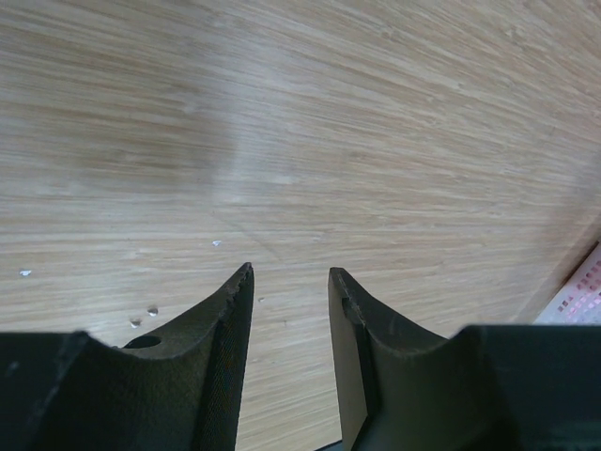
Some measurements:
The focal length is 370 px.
Of pixel (298, 67) and pixel (316, 409), which is a longer way from the camera?
pixel (316, 409)
Q: distance between pixel (298, 67) and pixel (316, 409), in millimetres? Number only.
331
Is pixel (471, 259) less than 500 mm out from the lens? Write 1 for yes and 0 for no.
1
Give me the depth of pixel (38, 144). (in millimetres) Number only.
128
depth of pixel (119, 100)
(in millimetres) Number only.
133
How far is pixel (160, 56) from where the picture was taken, in millimetres? Number only.
131
Please tell me the depth of pixel (129, 72) as seen from the camera. (in millimetres) Number only.
130
